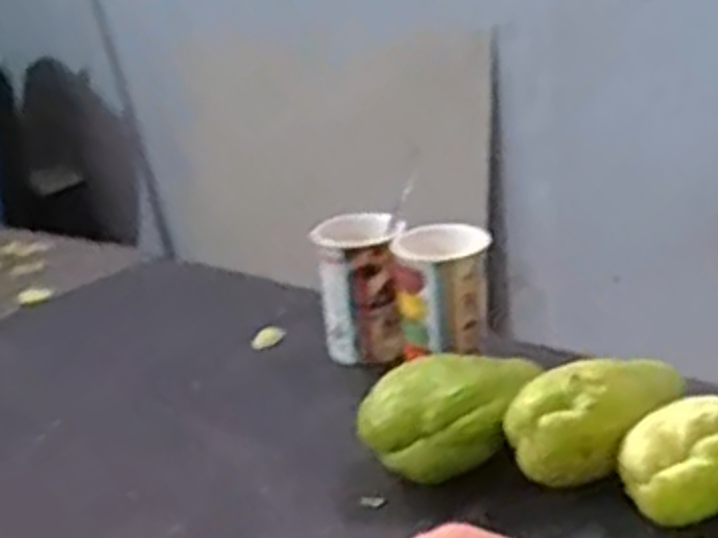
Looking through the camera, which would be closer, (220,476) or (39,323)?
(220,476)

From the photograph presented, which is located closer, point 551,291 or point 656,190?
point 656,190

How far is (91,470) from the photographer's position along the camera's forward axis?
83.6 centimetres

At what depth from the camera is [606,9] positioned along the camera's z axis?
1425mm

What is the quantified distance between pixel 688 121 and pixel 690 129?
0.011 meters

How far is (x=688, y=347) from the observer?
1.475 m

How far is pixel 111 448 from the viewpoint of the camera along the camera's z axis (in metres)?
0.846

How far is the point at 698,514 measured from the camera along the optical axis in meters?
0.660

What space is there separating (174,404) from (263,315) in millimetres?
171

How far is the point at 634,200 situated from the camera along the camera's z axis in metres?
1.504

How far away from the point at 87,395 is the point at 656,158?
874mm

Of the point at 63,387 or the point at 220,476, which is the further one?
the point at 63,387

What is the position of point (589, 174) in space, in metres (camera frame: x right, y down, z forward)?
(0.321, -0.132, 1.536)

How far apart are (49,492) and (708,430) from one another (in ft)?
1.538

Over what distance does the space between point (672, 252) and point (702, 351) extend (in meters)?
0.138

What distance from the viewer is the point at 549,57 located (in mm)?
1502

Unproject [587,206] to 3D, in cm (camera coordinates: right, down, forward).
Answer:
(32.3, -8.8, 155.9)

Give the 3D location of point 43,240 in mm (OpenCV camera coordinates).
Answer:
(-387, -34, 1409)

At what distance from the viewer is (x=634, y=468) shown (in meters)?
0.662

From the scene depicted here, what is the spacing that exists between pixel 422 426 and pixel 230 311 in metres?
0.335

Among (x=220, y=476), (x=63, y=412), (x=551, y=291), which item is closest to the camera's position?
(x=220, y=476)

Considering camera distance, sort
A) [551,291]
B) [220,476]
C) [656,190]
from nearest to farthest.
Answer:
[220,476] < [656,190] < [551,291]

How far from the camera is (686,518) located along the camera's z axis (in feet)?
2.171
